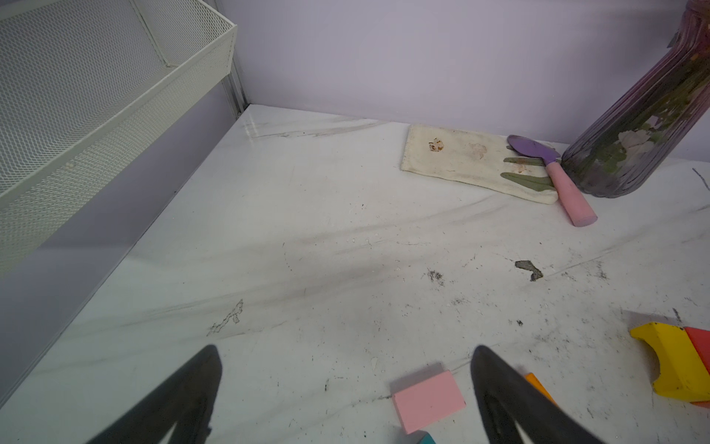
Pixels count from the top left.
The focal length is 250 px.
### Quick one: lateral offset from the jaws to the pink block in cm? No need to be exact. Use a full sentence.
I need to move sideways to line up with the pink block, and the move is 7 cm right.

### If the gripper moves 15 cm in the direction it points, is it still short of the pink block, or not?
nope

